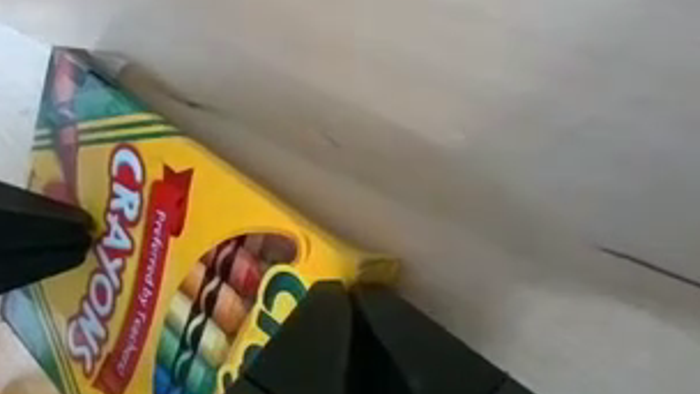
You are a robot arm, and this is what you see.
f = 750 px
**Question:** Taking point <586, 58> as the reference, how far behind it is point <37, 118> in depth? (Unit: cm) Round it.
**Answer:** ~7 cm.

**Question:** Distance, point <37, 118> to point <307, 229>? (Unit: cm) Round it.
**Answer:** ~8 cm.

**Question:** How far are point <445, 381> and point <588, 102> from each other? (Unit: cm) Round it.
**Answer:** ~3 cm.

**Question:** Which object has the greater depth, point <307, 229> or point <588, 102>?
**Answer:** Point <307, 229>.

**Question:** How far away from the viewer does point <358, 376> sit? (Unit: cm) Round it.
**Answer:** ~9 cm.

**Question:** How far away from the viewer does point <659, 81> sit? (Unit: cm) Round it.
**Answer:** ~8 cm.

**Question:** Judge whether point <445, 381> lies more than 4 cm away from the camera. (Y/N)
**Answer:** Y.

